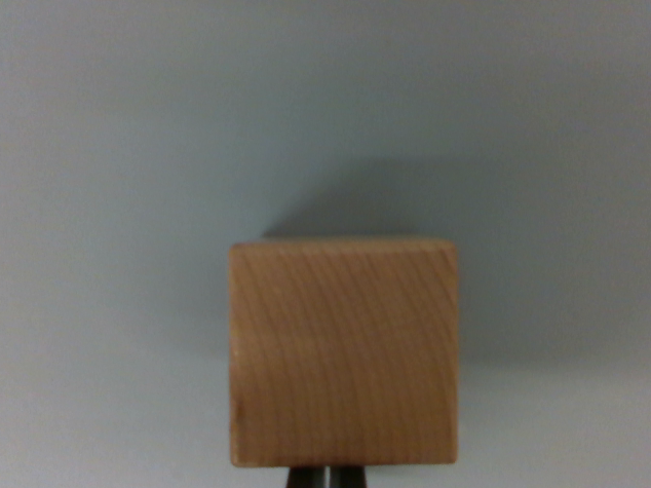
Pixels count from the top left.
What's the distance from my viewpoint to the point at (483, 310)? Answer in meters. Somewhere near 0.161m.
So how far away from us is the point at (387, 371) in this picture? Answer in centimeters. 11.5cm or so.
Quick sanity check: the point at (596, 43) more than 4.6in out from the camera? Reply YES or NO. YES
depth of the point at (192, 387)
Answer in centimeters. It's about 16.2cm away.
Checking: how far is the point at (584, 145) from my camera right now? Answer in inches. Close to 6.2in.
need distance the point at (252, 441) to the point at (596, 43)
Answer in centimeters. Around 12.5cm.
